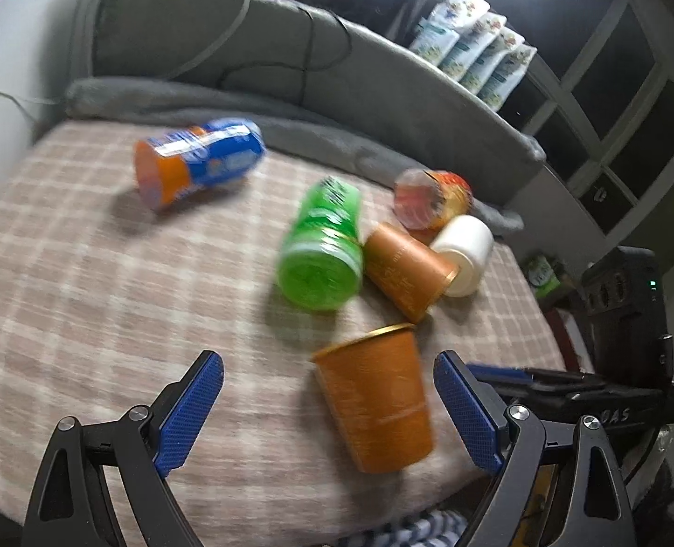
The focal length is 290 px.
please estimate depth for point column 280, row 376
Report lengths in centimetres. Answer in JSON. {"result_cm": 18.9}
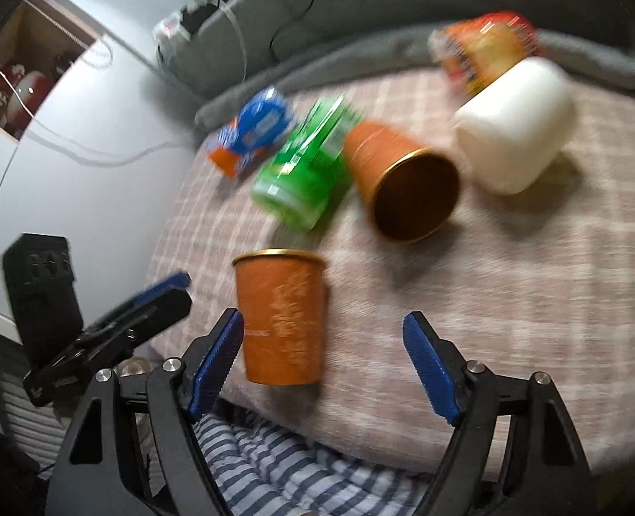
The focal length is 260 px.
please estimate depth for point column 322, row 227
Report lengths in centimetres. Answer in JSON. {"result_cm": 22.5}
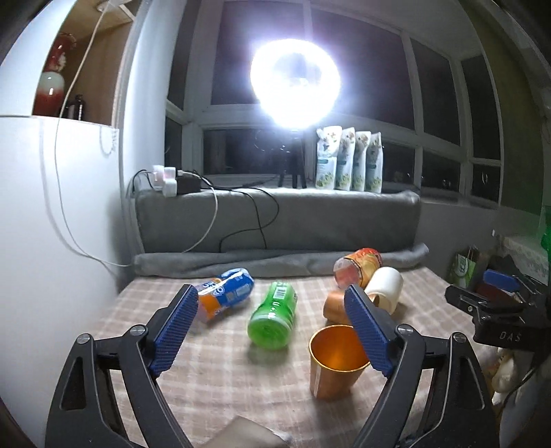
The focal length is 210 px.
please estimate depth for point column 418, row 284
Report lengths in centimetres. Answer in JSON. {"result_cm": 44.1}
